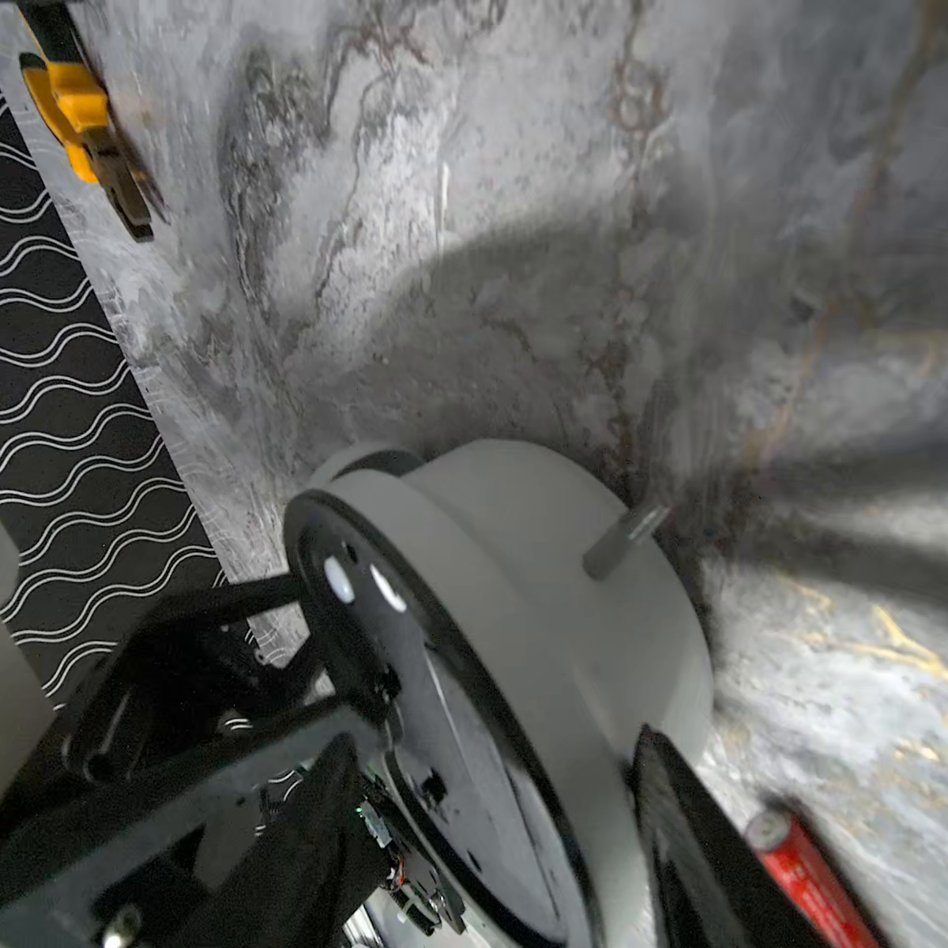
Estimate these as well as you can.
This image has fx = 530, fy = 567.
Q1. Turn this picture upside down. Is the red battery at 780,840 then on the right or left of the pliers at 63,87?
A1. Left.

Q2. For someone standing opposite the camera and facing it, is the red battery at 780,840 to their right or left of the pliers at 63,87?
A2. Left.

Q3. If the two objects were actually the same size, which would look bigger in the image, the pliers at 63,87 or the red battery at 780,840?
A3. The red battery.

Q4. Assuming the pliers at 63,87 and the red battery at 780,840 were identical in real size, which would cover fewer pixels, the pliers at 63,87 or the red battery at 780,840?
A4. The pliers.

